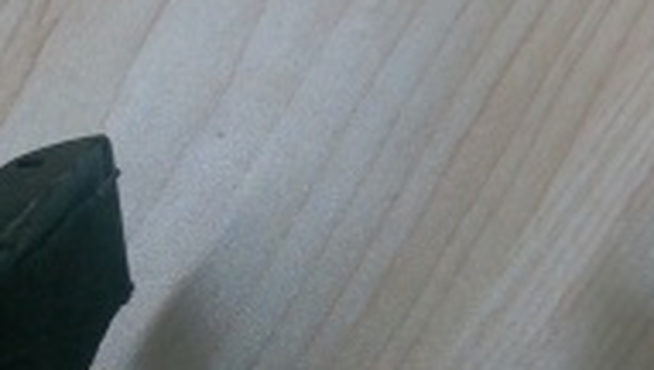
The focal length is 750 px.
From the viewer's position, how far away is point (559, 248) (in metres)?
0.111

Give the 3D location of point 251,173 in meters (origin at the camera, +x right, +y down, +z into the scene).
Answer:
(-0.012, -0.002, 0.118)

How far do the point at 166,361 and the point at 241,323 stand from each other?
0.012 meters

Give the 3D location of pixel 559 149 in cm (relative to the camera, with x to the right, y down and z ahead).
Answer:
(3.8, -0.6, 11.7)

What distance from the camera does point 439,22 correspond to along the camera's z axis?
129mm

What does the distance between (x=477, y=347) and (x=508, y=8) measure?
60 millimetres

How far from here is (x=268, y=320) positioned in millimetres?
108

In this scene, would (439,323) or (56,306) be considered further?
(439,323)

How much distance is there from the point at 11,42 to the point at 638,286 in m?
0.110

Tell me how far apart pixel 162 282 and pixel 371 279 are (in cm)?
3.1

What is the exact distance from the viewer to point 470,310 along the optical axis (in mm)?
107

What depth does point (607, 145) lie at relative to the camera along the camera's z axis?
0.117 meters

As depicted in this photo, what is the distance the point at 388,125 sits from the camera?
0.121 meters

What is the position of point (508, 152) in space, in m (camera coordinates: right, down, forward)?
(0.029, -0.005, 0.118)

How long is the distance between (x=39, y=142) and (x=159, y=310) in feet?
0.116

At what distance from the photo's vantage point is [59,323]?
8.0cm

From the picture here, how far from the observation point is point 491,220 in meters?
0.113

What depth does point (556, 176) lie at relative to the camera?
0.116 m

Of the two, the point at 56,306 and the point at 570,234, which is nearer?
the point at 56,306

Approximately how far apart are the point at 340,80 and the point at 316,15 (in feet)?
0.046

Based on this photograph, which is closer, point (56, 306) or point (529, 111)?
point (56, 306)
